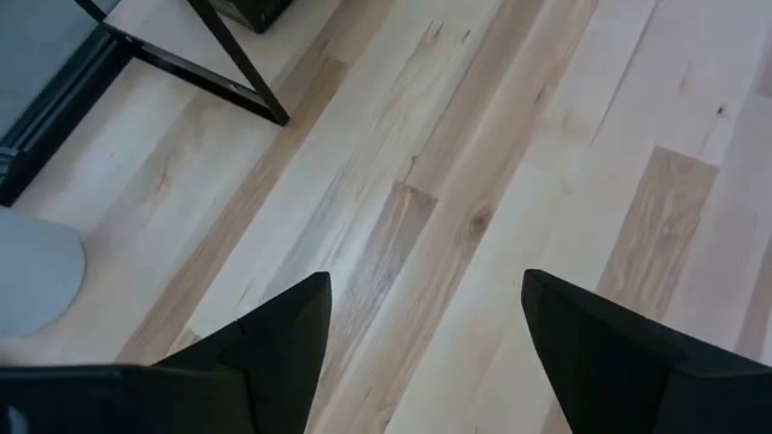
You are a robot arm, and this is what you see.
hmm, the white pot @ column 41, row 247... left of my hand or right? Left
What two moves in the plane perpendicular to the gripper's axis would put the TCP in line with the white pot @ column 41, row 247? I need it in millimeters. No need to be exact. Left 284 millimeters; down 68 millimeters
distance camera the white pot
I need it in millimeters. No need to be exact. 303 millimeters
